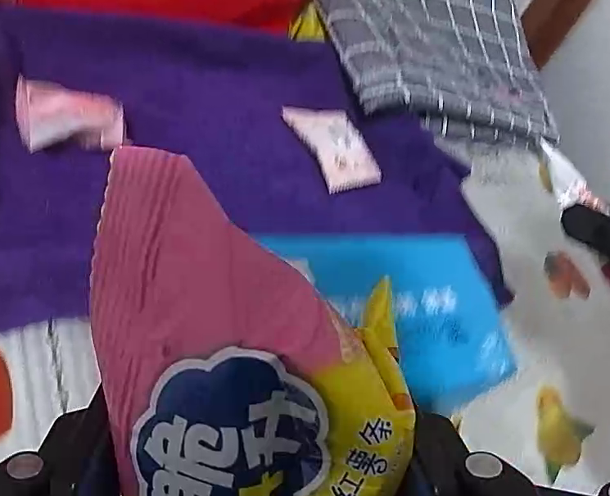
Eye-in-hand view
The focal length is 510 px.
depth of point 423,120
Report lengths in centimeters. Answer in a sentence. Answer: The distance between the lens and point 423,120 is 43.3 cm.
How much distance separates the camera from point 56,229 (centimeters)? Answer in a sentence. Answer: In this image, the depth of point 56,229 is roughly 23.0 cm.
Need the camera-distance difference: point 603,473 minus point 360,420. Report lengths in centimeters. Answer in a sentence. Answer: The depth gap between point 360,420 and the farther point 603,473 is 22.5 cm.
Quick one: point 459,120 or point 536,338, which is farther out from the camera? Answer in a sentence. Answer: Between point 536,338 and point 459,120, the object deeper in the scene is point 459,120.
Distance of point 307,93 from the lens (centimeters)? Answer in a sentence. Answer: The camera sees point 307,93 at a depth of 39.7 cm.
